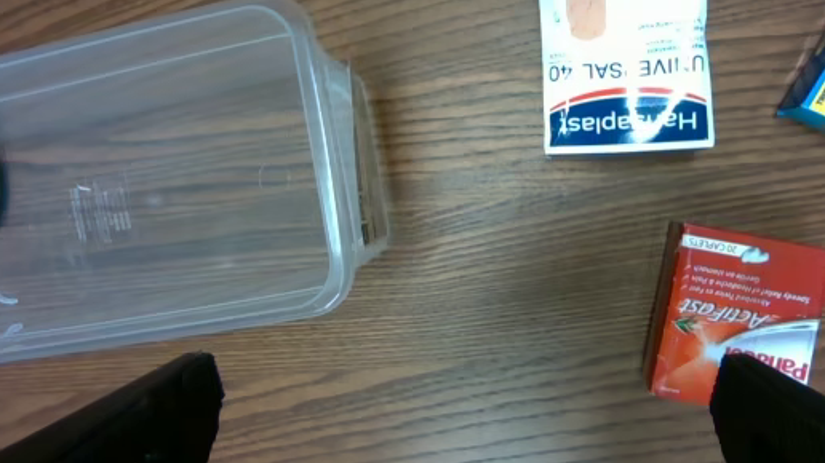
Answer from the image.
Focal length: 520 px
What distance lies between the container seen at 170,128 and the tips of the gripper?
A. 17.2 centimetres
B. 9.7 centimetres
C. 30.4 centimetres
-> C
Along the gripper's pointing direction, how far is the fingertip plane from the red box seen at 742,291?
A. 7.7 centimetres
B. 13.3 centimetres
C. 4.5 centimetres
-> B
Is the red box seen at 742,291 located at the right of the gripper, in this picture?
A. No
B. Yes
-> B
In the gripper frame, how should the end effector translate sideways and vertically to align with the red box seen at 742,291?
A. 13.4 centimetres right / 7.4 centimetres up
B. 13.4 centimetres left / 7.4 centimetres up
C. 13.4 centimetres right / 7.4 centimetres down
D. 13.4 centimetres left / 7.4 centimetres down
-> C
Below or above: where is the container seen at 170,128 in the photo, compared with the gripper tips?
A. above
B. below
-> A
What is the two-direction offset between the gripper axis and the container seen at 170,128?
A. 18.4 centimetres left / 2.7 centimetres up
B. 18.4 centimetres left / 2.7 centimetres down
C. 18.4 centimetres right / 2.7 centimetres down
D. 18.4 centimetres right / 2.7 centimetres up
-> B
